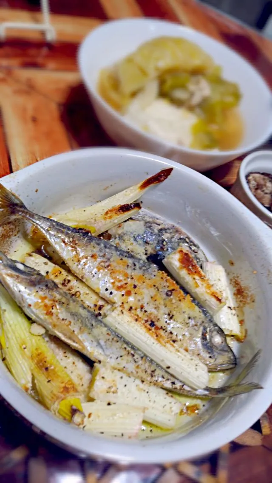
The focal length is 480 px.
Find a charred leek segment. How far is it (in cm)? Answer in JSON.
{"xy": [111, 207], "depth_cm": 41.2}
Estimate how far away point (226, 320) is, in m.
0.401
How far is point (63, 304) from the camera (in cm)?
35.4
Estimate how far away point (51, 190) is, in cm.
41.8
